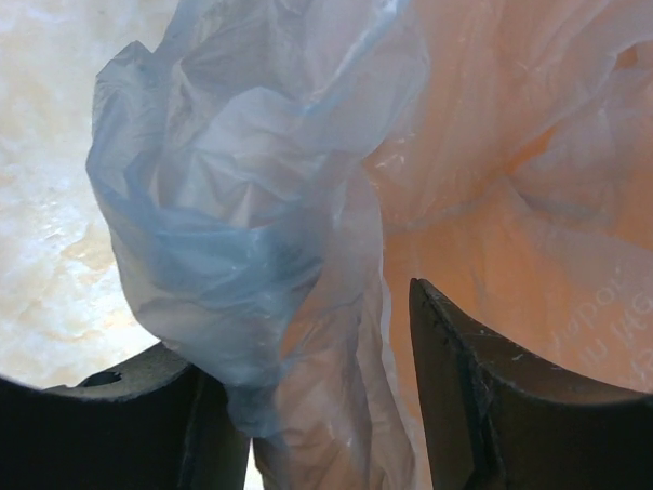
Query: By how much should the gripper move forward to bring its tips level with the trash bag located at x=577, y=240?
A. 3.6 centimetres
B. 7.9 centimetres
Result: B
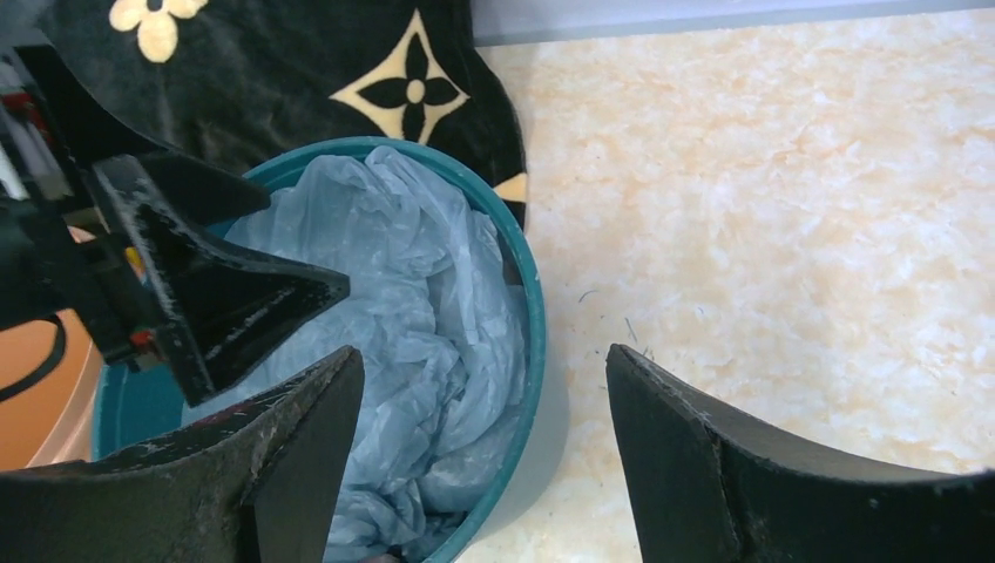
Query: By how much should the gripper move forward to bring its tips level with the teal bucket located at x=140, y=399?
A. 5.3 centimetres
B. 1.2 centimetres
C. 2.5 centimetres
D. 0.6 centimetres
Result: A
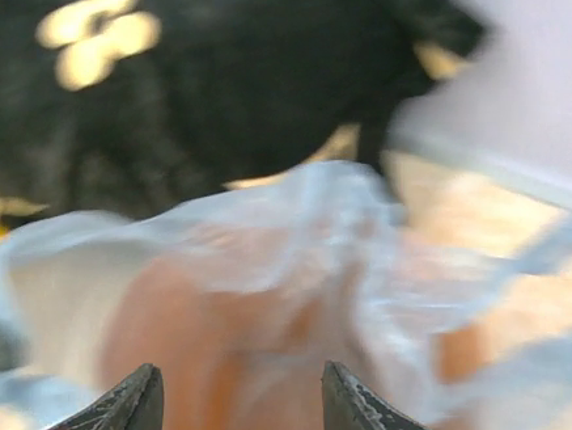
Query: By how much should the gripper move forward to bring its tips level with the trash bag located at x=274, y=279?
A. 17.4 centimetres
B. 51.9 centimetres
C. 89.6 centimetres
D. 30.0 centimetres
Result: A
